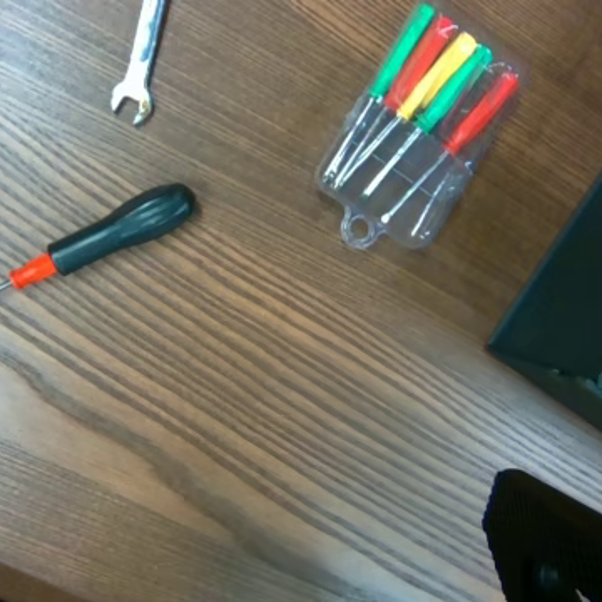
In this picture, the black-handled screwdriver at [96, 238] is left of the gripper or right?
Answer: Left.
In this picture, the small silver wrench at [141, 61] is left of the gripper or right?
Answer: Left.
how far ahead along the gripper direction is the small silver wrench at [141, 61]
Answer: 22.3 cm.
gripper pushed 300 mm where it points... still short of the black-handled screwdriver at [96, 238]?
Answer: No.
